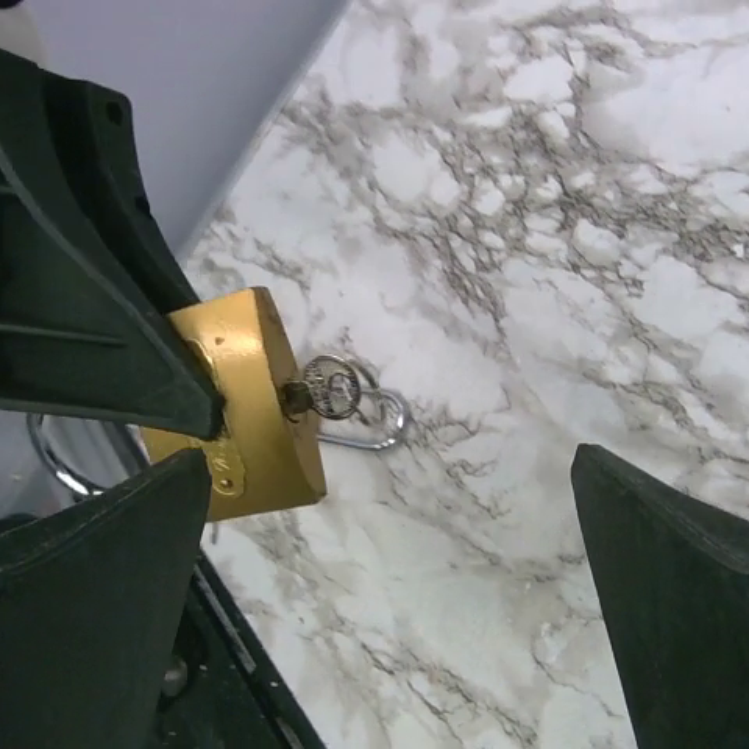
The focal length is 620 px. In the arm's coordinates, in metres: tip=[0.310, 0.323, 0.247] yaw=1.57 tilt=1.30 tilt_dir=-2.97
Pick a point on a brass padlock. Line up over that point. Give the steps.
Brass padlock: pixel (264, 461)
Spot straight below the gripper: (635, 543)
Gap right in the image ≈ -0.045 m
Gap up in the image ≈ 0.007 m
Image right, in the arm's axes = (cos(yaw), sin(yaw)) = (cos(1.57), sin(1.57)) = (0.001, 1.000)
Image up, in the arm's axes = (-sin(yaw), cos(yaw)) = (-1.000, 0.001)
Move = gap right × image right + gap up × image up = -0.045 × (0.001, 1.000) + 0.007 × (-1.000, 0.001) = (-0.007, -0.045) m
Goal = tip + move = (0.310, 0.323) + (-0.007, -0.045) = (0.303, 0.278) m
Distance to move = √((-0.007)² + (-0.045)²) = 0.046 m
Already lined up (within 0.02 m)? 0.046 ≥ 0.02, so no
